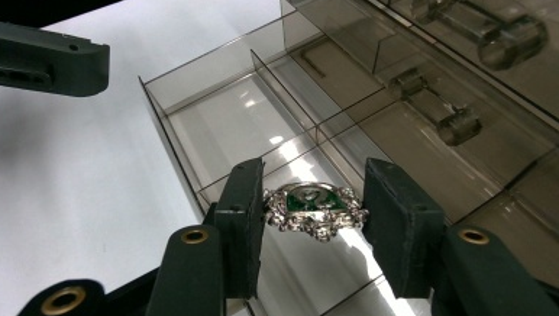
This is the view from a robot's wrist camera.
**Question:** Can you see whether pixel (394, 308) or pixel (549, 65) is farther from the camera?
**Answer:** pixel (394, 308)

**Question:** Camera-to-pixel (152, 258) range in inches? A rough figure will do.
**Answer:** 6 inches

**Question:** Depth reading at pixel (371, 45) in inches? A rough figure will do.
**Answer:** 5 inches

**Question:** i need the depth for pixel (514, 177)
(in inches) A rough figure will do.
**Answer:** 4 inches

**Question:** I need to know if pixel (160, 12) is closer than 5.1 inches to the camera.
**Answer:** no

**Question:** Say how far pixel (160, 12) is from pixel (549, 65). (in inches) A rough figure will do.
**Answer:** 11 inches

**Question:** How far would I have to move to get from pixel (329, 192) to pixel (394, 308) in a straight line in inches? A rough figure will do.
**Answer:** 3 inches

